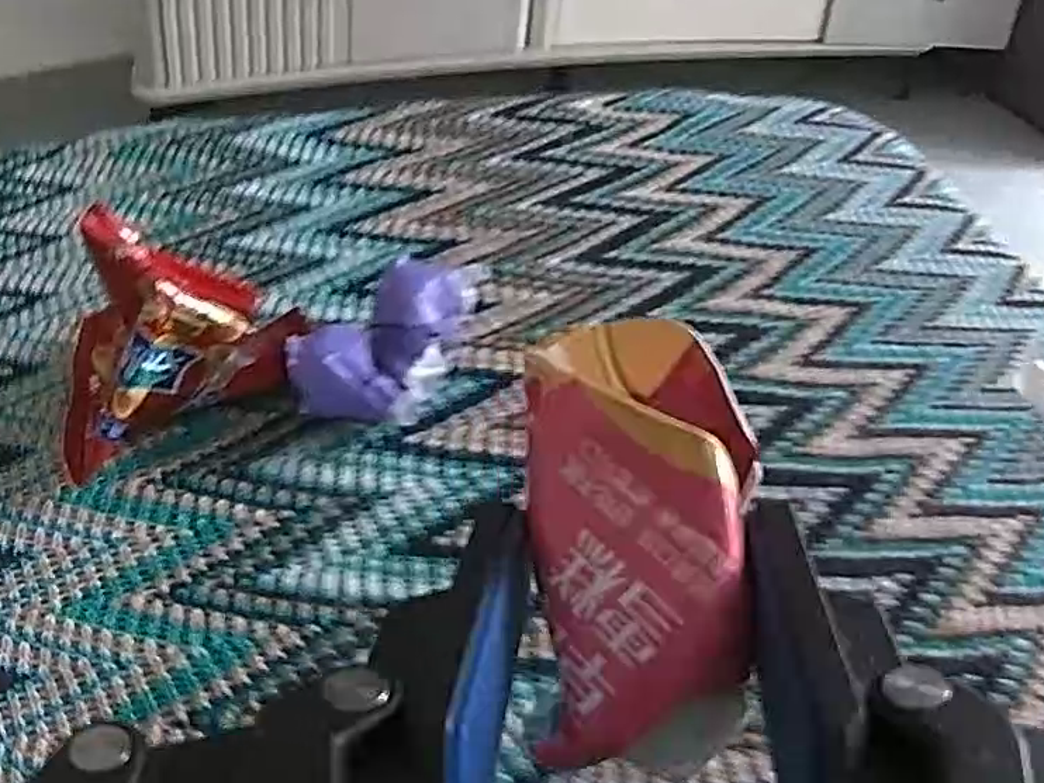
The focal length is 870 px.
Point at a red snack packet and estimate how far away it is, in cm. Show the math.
Location: (645, 453)
Endpoints: (532, 543), (742, 543)
Size in the image = 742 - 532 = 210 px
Actual size ≈ 2.7 cm
Depth = focal length · actual size / size in the image = 870 · 2.7 / 210 = 11.2 cm
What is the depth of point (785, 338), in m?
0.337
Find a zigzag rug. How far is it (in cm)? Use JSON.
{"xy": [3, 585], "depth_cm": 19.2}
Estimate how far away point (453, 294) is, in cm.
28.0
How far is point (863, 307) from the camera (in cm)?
36.0
